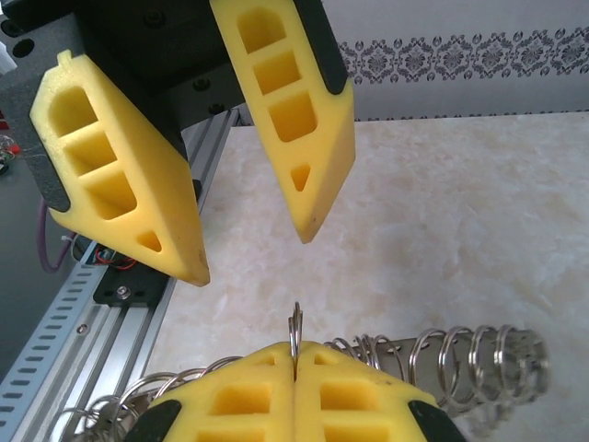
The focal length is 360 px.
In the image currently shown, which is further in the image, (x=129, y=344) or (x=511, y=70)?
(x=511, y=70)

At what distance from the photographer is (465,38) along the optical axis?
554mm

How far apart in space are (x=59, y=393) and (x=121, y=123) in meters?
0.32

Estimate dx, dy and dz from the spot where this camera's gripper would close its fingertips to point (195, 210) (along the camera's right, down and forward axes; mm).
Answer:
(-34, -40, 30)

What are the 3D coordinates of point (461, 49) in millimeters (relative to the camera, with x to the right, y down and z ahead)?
(263, -277, 566)

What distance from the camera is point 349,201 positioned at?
459 millimetres

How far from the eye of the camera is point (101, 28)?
10.5 cm

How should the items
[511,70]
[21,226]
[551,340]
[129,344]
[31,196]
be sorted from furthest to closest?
1. [511,70]
2. [31,196]
3. [21,226]
4. [129,344]
5. [551,340]

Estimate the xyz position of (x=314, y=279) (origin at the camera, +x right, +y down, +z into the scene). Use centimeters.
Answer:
(2.0, 5.7, 37.7)

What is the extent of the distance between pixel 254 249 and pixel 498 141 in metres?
0.39

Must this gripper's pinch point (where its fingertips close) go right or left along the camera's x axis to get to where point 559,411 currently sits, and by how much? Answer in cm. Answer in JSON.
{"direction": "right", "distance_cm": 19.9}

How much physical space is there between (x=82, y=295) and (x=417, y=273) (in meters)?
0.36

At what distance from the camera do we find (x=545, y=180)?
1.491ft

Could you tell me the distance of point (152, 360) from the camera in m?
0.33

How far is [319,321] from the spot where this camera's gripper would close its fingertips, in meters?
0.26

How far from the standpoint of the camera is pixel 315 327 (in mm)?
337

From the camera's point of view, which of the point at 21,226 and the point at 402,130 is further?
the point at 402,130

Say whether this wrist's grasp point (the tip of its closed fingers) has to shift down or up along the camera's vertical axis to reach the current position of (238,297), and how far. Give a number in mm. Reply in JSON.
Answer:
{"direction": "down", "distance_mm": 39}

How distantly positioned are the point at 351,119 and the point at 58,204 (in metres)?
0.08

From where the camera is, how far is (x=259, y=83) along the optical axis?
90 millimetres

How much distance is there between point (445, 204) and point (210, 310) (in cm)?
29.9

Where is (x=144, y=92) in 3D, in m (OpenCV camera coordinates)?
(-0.053, -0.047, 0.127)

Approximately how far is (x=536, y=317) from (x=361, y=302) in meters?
0.16

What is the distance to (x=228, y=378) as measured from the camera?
0.07 metres

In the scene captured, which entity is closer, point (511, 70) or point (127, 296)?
point (127, 296)

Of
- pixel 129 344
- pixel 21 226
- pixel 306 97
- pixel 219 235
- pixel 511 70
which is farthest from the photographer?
pixel 511 70

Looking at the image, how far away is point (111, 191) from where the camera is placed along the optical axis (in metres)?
0.09
